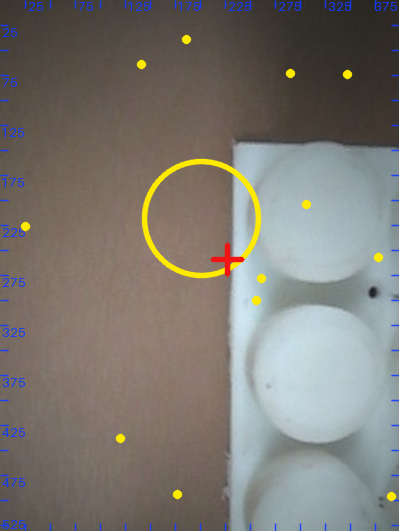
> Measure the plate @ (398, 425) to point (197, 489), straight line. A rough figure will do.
Approximately 5 cm.
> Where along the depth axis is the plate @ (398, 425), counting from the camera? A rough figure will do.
Approximately 14 cm.
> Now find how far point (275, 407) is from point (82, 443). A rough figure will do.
Approximately 5 cm.
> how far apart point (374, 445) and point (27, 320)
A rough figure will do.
Approximately 8 cm.
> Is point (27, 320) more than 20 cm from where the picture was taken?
No.
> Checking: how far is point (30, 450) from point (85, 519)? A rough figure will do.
Approximately 2 cm.
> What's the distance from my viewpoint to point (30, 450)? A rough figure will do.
Approximately 15 cm.
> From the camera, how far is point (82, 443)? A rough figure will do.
Approximately 15 cm.
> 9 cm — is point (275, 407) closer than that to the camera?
No.
